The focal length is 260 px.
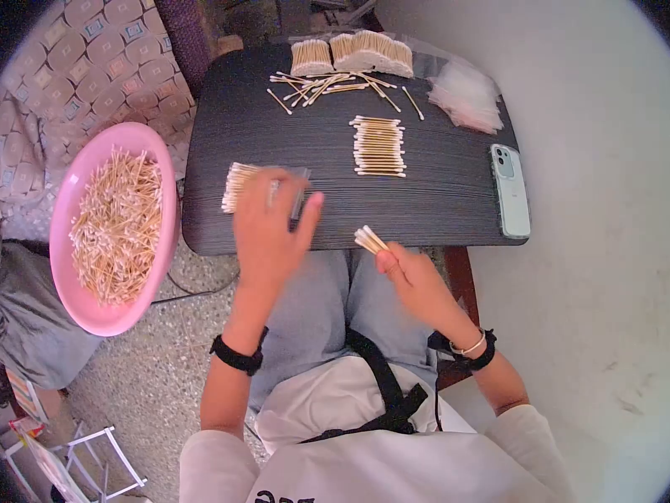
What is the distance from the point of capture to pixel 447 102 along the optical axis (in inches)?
13.80

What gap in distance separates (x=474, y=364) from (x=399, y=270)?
0.17 m

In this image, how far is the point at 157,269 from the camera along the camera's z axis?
0.887 feet

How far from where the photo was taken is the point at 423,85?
367mm

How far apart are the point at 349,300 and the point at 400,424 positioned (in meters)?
0.23

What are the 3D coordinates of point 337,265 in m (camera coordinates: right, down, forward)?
(0.004, 0.022, 0.398)

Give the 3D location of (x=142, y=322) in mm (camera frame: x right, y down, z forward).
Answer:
(-728, 254, 737)

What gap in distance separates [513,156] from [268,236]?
1.441ft

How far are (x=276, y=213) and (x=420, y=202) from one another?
20.8 centimetres

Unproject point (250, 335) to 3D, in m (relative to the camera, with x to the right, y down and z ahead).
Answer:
(-0.094, 0.092, 0.263)

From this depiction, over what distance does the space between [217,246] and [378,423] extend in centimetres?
34.3

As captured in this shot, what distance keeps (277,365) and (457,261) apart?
0.65m

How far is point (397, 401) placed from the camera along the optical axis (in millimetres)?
335

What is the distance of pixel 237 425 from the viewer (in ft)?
0.88

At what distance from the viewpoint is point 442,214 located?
0.35 metres

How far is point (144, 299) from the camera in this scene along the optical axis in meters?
0.27

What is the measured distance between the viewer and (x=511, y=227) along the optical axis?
35.5cm

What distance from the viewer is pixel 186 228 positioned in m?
0.33
